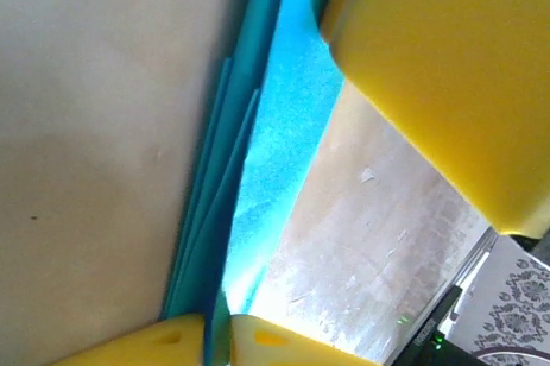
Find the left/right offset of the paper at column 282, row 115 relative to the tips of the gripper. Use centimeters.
1.1 centimeters to the right
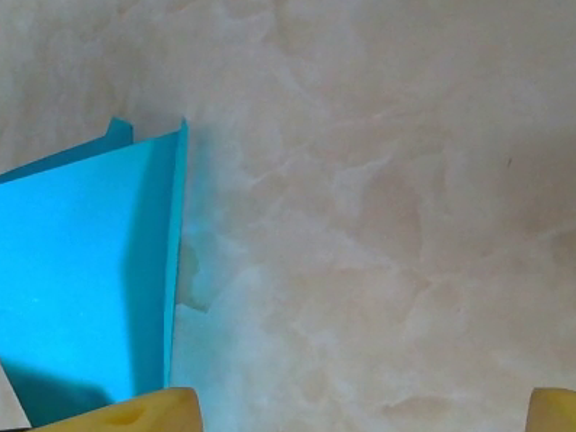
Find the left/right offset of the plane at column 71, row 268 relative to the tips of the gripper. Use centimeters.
9.9 centimeters to the left
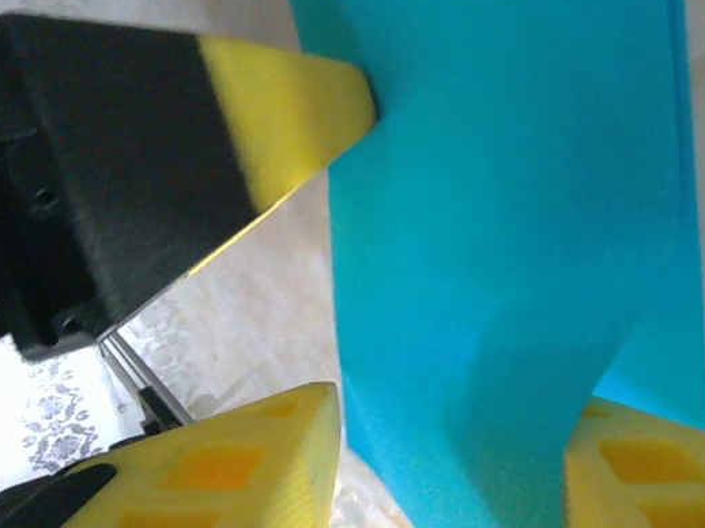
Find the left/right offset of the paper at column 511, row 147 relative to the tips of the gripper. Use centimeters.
1.5 centimeters to the right
